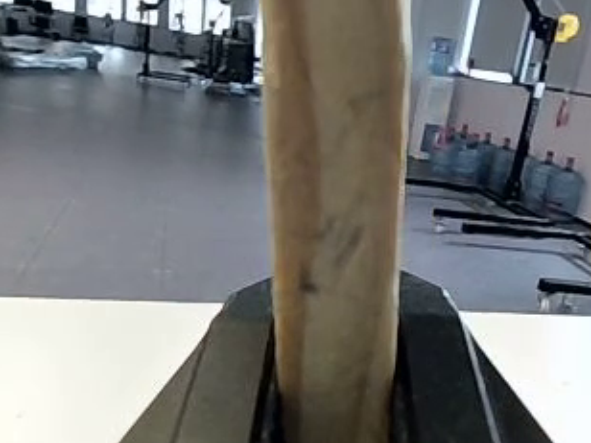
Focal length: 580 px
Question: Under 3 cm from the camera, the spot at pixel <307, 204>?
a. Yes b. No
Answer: b.

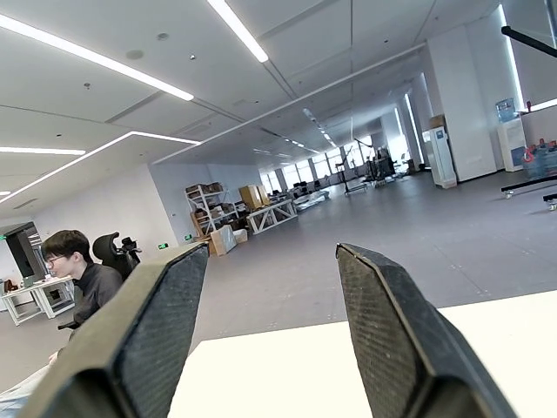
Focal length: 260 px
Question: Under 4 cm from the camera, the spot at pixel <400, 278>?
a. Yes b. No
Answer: b.

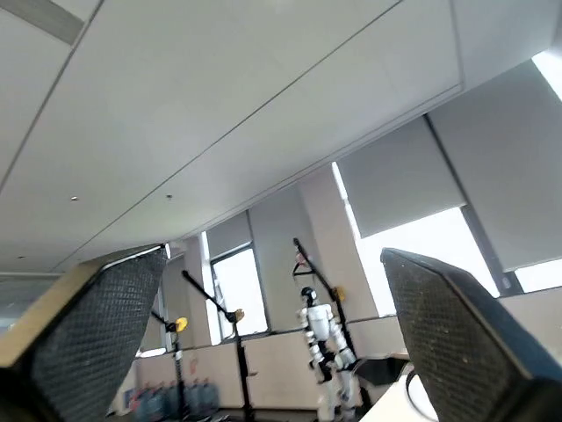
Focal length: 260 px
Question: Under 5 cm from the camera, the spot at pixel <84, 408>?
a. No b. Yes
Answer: a.

